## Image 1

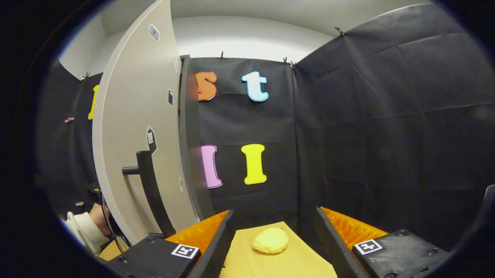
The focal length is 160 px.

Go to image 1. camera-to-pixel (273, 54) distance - 42.0 inches
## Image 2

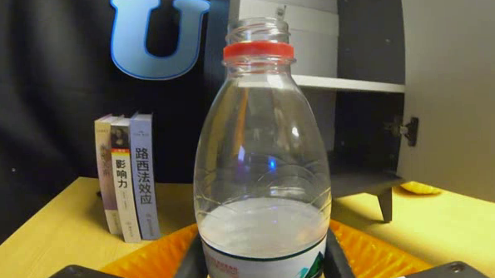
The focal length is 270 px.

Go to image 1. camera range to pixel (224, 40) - 40.3 inches
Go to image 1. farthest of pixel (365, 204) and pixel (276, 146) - Pixel (276, 146)
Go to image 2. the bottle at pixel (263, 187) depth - 4.1 inches
